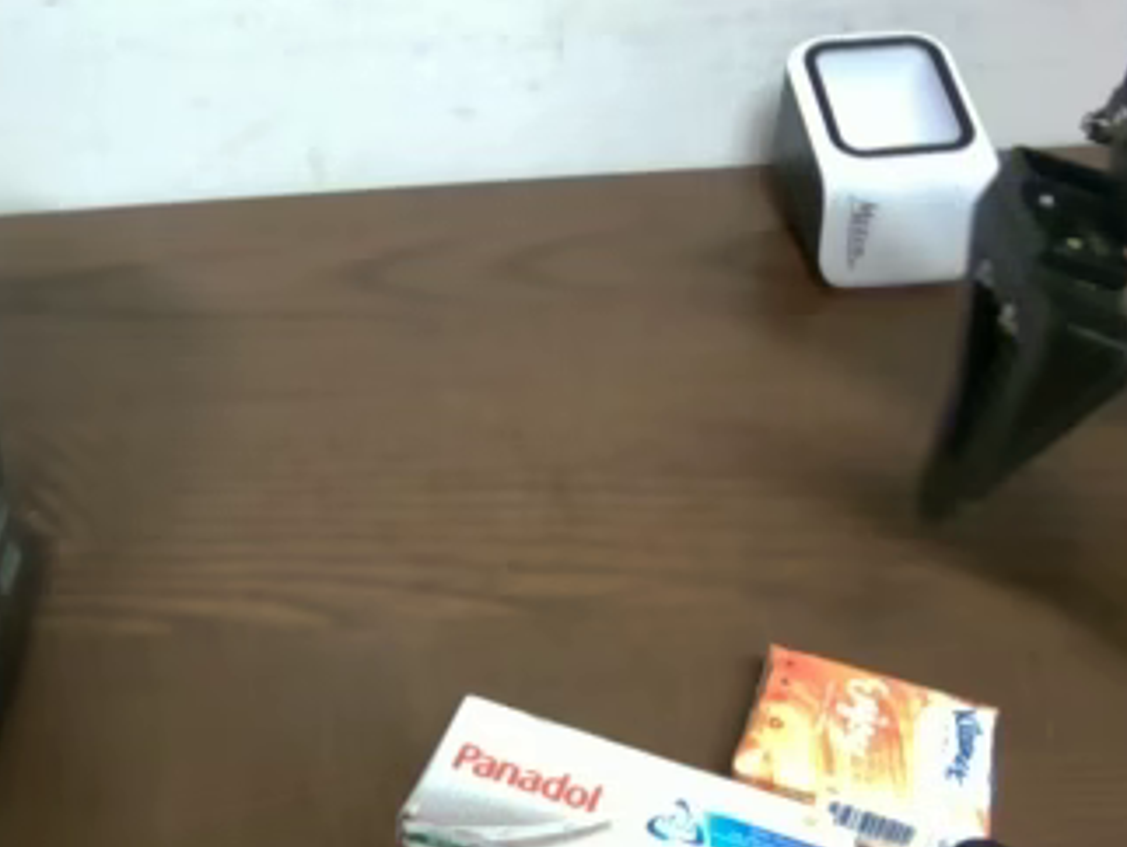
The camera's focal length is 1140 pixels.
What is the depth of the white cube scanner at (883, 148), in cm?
59.5
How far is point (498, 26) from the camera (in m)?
0.616
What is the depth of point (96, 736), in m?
0.402
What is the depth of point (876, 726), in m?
0.353
